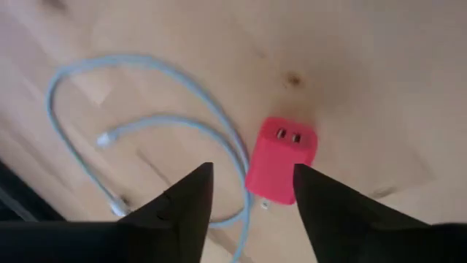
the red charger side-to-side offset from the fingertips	right 18mm
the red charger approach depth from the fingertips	23mm
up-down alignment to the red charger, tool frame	up 4mm
